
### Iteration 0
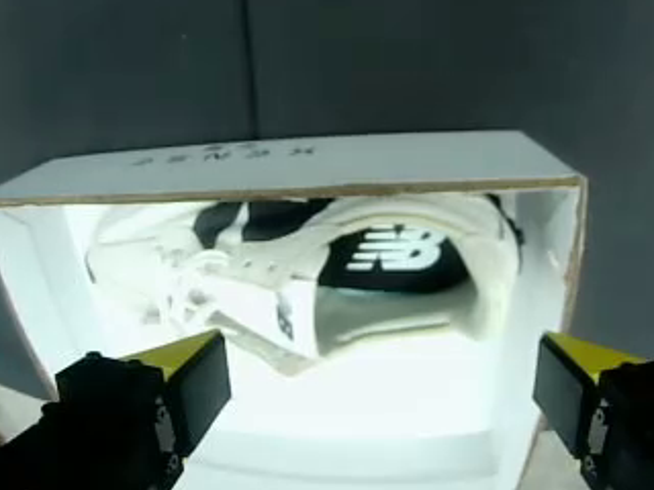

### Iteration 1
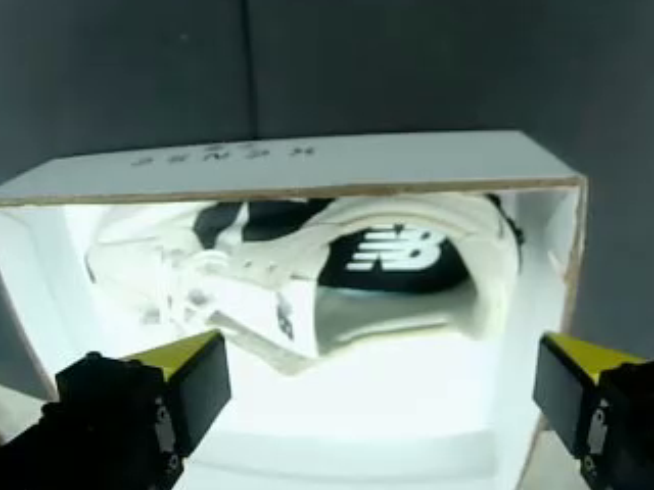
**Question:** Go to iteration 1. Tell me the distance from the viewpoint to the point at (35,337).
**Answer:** I'd estimate 287 mm.

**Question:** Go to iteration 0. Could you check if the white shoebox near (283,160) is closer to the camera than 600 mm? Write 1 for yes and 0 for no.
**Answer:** 1

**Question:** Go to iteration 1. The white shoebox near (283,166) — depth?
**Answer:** It's roughly 219 mm from the lens.

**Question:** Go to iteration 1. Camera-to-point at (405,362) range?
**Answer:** Depth: 341 mm.

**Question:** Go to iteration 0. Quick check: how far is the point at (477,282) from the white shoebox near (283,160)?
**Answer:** That's roughly 120 mm.

